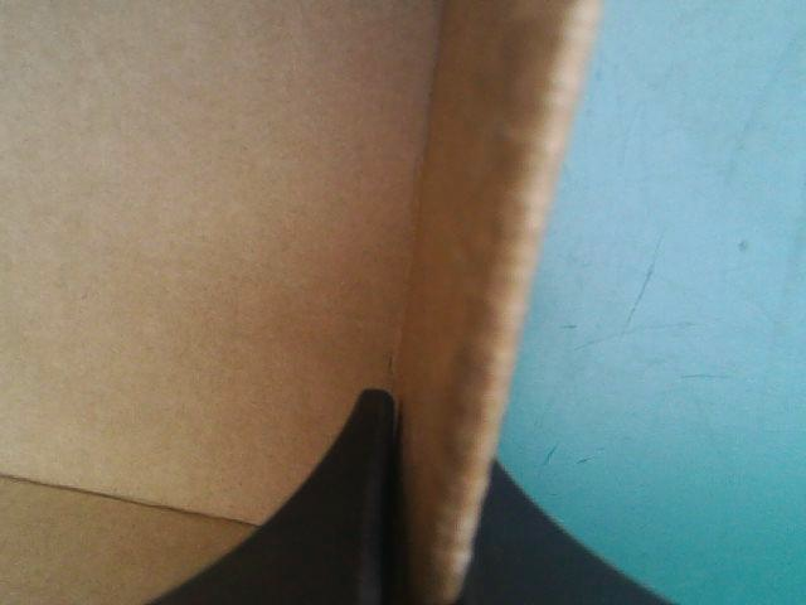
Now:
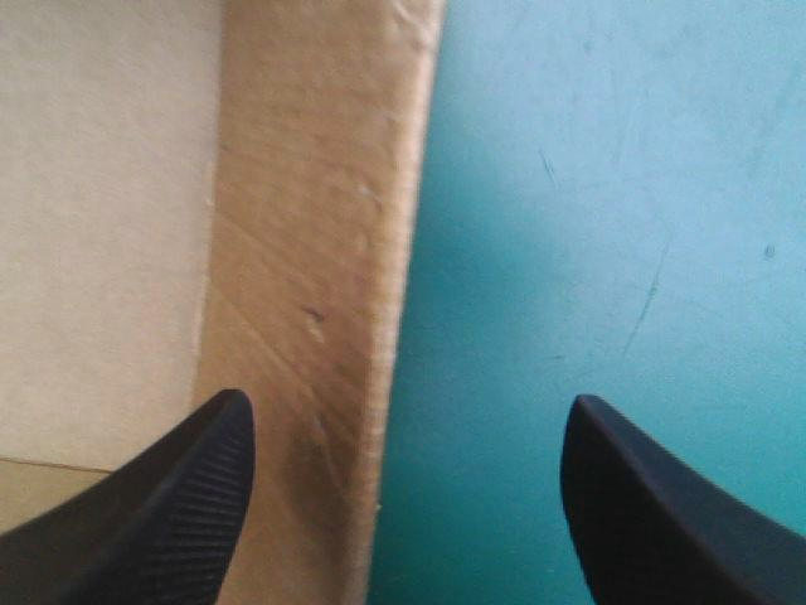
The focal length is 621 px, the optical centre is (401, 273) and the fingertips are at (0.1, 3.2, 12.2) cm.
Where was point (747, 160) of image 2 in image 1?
[724, 170]
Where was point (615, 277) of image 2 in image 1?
[619, 262]
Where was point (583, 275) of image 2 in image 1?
[594, 258]
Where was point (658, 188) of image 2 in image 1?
[654, 190]
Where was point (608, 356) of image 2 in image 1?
[612, 327]
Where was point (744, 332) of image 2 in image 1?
[722, 311]
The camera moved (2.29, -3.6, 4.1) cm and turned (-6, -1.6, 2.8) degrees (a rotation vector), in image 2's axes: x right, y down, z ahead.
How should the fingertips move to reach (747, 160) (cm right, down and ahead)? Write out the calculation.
Same point in image 1: (724, 170)
Lens distortion: small
Corrected for the turn = (724, 170) rotated by (6, 1.6, -2.8) degrees = (748, 83)
Shift in y = 83 - 160 = -77 px
Pixels from centre = 83 - 273 = -190 px
Depth = (focal length * move down - pixels from centre * move ahead) / shift = (621 * (-3.6) - (-190) * 4.1) / (-77) = (-2235.6 - (-779)) / (-77) = -1456.6 / (-77) = 18.9 cm
Right of the camera = (x - centre x) * depth / focal length = (747 - 401) * 18.9 / 621 = 10.5 cm
Down from the camera = (y - centre y) * depth / focal length = (160 - 273) * 18.9 / 621 = -3.4 cm
Offset = (right, down, depth) - fingertips = (10.5, -3.4, 18.9) - (0.1, 3.2, 12.2) = (10.4, -6.6, 6.7) cm
Between the fingers? no
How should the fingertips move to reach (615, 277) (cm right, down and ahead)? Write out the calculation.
Same point in image 1: (619, 262)
Lens distortion: small
Corrected for the turn = (619, 262) rotated by (6, 1.6, -2.8) degrees = (638, 185)
Shift in y = 185 - 277 = -92 px
Pixels from centre = 185 - 273 = -88 px
Depth = (focal length * move down - pixels from centre * move ahead) / shift = (621 * (-3.6) - (-88) * 4.1) / (-92) = (-2235.6 - (-360.8)) / (-92) = -1874.8 / (-92) = 20.4 cm
Right of the camera = (x - centre x) * depth / focal length = (615 - 401) * 20.4 / 621 = 7.0 cm
Down from the camera = (y - centre y) * depth / focal length = (277 - 273) * 20.4 / 621 = 0.1 cm
Offset = (right, down, depth) - fingertips = (7.0, 0.1, 20.4) - (0.1, 3.2, 12.2) = (6.9, -3.1, 8.2) cm
Between the fingers? no
